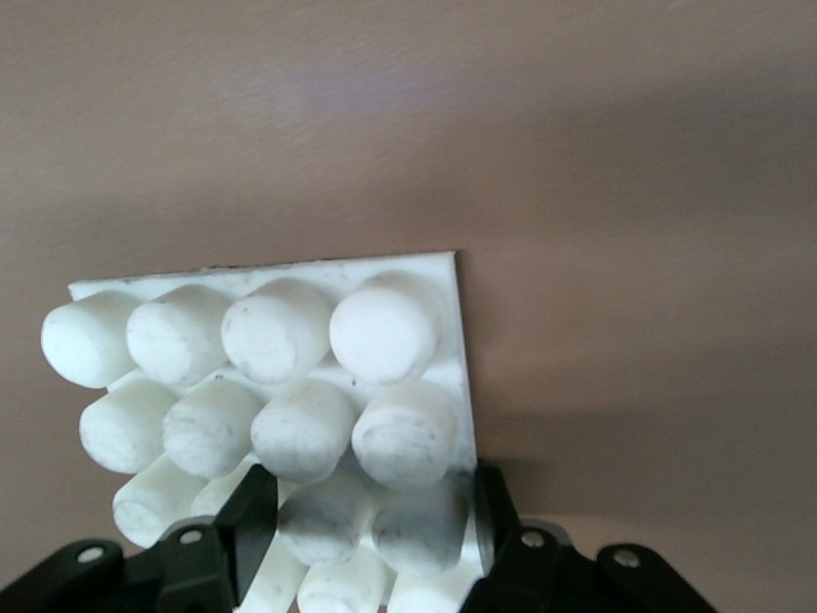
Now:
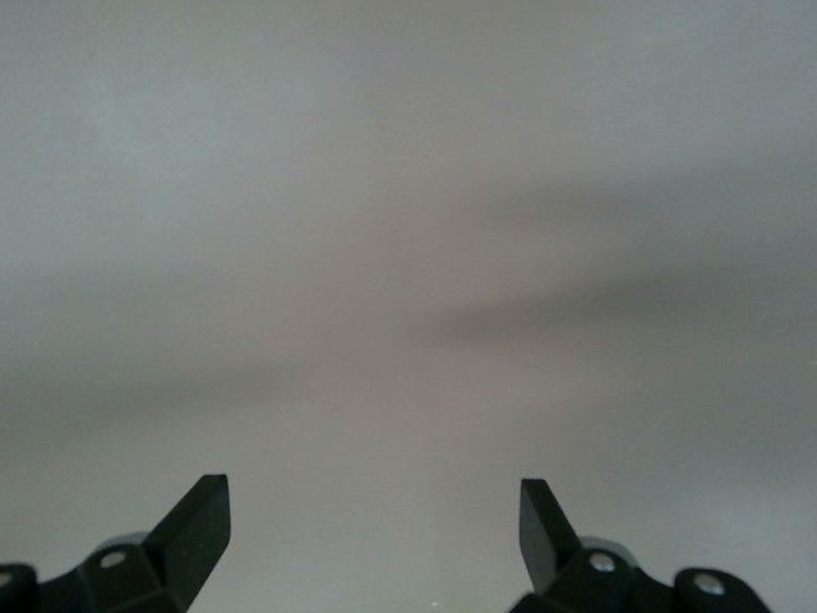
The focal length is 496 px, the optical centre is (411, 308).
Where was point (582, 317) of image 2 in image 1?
out of view
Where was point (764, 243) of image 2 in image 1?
out of view
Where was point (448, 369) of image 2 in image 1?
out of view
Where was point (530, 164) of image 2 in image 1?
out of view
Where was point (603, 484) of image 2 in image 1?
out of view
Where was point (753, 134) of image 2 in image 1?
out of view
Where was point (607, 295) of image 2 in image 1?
out of view
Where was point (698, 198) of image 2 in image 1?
out of view
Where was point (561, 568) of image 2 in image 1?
on the gripper
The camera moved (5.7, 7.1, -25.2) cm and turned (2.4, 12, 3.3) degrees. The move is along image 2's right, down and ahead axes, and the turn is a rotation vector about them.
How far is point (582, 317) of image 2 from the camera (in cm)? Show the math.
Same point in image 1: out of view, so can't triangulate
Depth ≈ 41.1 cm
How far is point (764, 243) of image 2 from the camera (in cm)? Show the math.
Same point in image 1: out of view, so can't triangulate
Depth ≈ 39.3 cm
